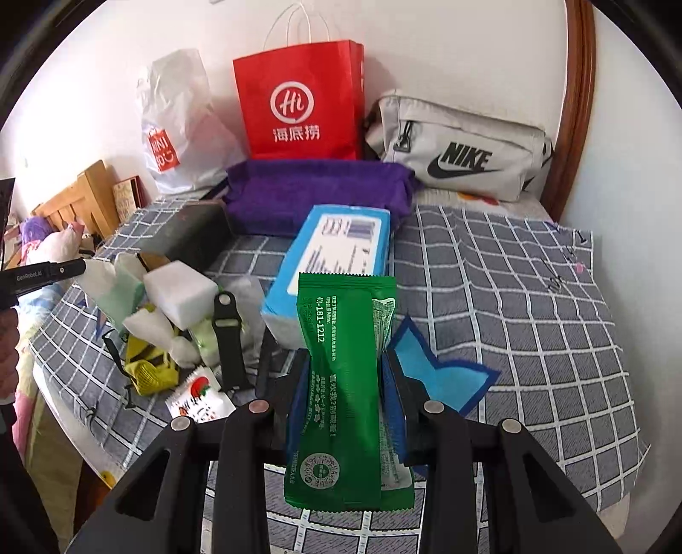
Query: what is distance of the spot at column 189, row 390 to the camera
Result: 19.3 centimetres
Query: Is it the spot at column 361, row 178 or the spot at column 385, row 334 that's farther from the camera?
Result: the spot at column 361, row 178
Query: Given the spot at column 562, row 354 and the spot at column 334, row 429, return the one closer to the camera.
Result: the spot at column 334, row 429
Query: Please tell me whether the spot at column 224, row 481 or the spot at column 532, row 211 is farther from the camera.
Result: the spot at column 532, row 211
Query: Now find how far the spot at column 385, row 334 is from the spot at column 562, row 354.
Result: 22.7 centimetres
Query: Give the 3D distance separating the spot at column 361, row 178 and the spot at column 334, row 429.
Result: 43.7 centimetres
